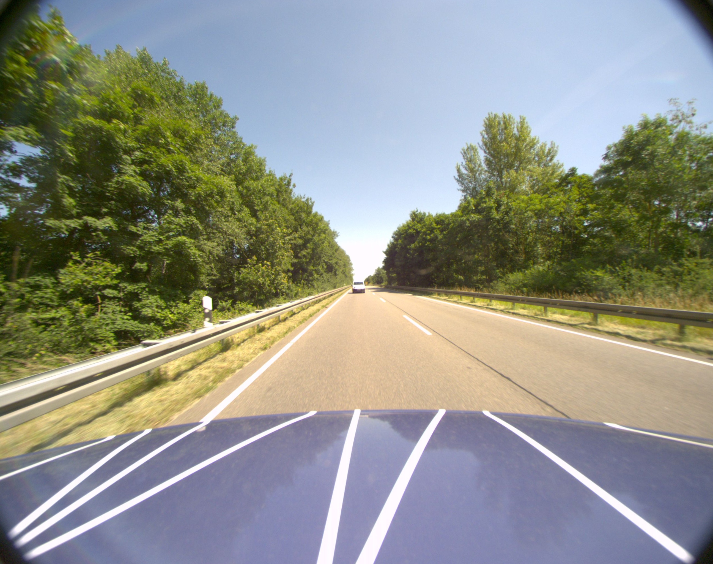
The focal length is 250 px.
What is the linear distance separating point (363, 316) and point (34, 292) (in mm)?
11208

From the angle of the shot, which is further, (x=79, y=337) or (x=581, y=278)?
(x=581, y=278)

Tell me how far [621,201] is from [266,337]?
63.6 ft

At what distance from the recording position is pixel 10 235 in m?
9.10

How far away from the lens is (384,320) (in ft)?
34.9

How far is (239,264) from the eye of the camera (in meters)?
22.1

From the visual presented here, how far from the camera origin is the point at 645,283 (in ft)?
36.9

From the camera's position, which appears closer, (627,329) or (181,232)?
(627,329)

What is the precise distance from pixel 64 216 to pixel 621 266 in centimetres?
2359

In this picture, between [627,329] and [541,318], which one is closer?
[627,329]

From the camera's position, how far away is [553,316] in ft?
36.1

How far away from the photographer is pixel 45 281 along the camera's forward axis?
7627 mm

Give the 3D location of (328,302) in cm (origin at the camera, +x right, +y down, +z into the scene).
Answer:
(-234, 139, 1997)

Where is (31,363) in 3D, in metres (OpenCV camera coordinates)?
(-7.87, 1.89, 6.04)

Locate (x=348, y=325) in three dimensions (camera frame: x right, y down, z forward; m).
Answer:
(-0.35, 1.56, 9.76)

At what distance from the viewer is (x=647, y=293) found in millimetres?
10562

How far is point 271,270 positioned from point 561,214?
26678mm

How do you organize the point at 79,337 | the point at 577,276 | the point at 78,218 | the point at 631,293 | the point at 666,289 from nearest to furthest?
the point at 79,337
the point at 78,218
the point at 666,289
the point at 631,293
the point at 577,276

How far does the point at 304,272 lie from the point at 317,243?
3874 mm

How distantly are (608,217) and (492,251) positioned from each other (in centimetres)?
1279

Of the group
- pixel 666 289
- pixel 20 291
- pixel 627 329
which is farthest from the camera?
pixel 666 289

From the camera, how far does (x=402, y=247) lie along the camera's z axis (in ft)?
149

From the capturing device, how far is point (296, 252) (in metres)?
29.2
